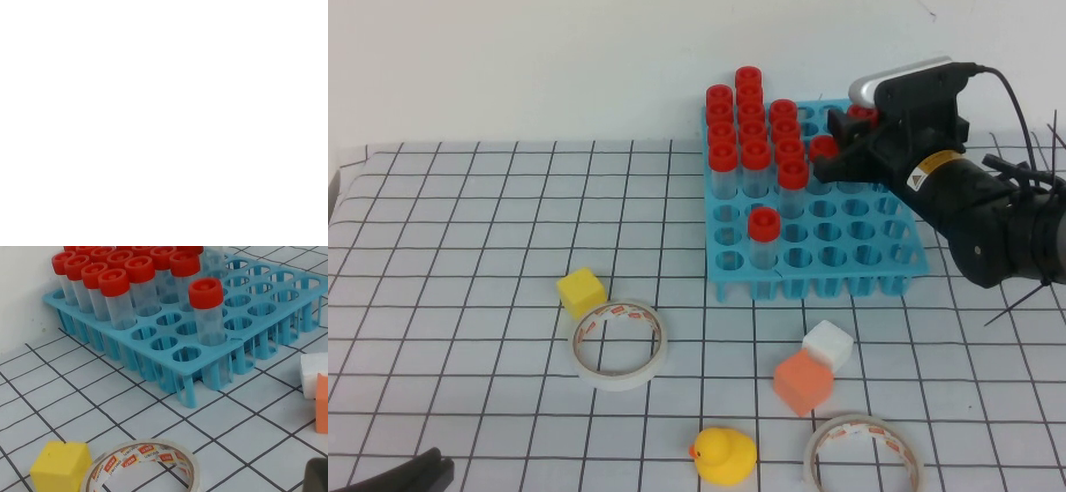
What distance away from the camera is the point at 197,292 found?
45.8 centimetres

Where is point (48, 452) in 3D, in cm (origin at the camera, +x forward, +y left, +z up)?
(41.7, 9.1, -6.5)

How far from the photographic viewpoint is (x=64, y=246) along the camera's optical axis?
60.9 cm

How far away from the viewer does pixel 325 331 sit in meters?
0.565

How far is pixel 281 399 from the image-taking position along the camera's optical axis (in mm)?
488

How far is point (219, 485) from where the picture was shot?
40.8cm

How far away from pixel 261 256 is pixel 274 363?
0.259 meters

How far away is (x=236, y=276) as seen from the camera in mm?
582

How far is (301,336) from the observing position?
0.567m

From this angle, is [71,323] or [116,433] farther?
[71,323]

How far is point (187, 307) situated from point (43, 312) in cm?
20.2

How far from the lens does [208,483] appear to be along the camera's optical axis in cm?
41.1

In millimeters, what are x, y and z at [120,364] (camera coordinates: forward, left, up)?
(580, 47, 5)

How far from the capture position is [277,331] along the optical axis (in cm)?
53.7

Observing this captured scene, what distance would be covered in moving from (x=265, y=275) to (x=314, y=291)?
0.063 metres

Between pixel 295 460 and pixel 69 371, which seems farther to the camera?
pixel 69 371

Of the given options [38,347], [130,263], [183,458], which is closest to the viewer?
[183,458]

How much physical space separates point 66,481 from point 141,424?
0.109 m

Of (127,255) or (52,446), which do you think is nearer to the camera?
(52,446)

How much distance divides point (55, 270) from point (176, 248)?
0.137 m

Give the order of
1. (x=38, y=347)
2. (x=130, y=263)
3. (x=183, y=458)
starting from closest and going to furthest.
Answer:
1. (x=183, y=458)
2. (x=130, y=263)
3. (x=38, y=347)

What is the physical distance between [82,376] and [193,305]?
16.5 cm

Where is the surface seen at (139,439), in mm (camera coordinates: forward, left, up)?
(440, 20, -59)
